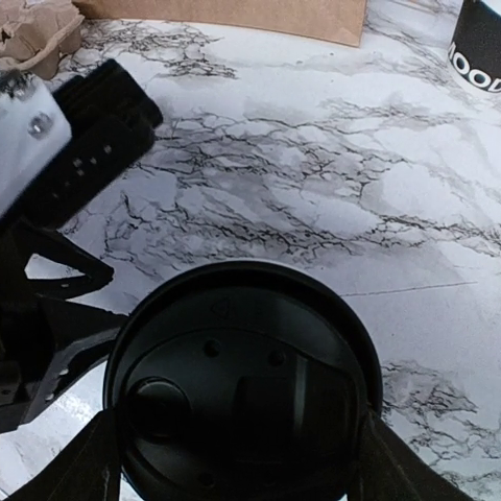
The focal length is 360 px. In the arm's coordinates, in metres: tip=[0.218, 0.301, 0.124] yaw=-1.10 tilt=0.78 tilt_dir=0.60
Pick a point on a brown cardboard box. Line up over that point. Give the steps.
Brown cardboard box: at (326, 20)
Going straight down, the gripper lands at: (232, 429)
Offset right in the picture ~ 0.077 m
Offset up in the picture ~ 0.287 m
Picture right, in the arm's axes = (cos(yaw), sin(yaw)) = (cos(-1.10), sin(-1.10)) = (0.454, -0.891)
Picture up, in the arm's axes = (-sin(yaw), cos(yaw)) = (0.891, 0.454)
Move = offset right * picture right + offset up * picture up = 0.077 * (0.454, -0.891) + 0.287 * (0.891, 0.454) = (0.291, 0.062) m
Goal = tip + move = (0.218, 0.301) + (0.291, 0.062) = (0.509, 0.363) m
Length of the move = sqrt(0.291**2 + 0.062**2) = 0.298 m
Already lined up (within 0.02 m)? 0.298 >= 0.02, so no
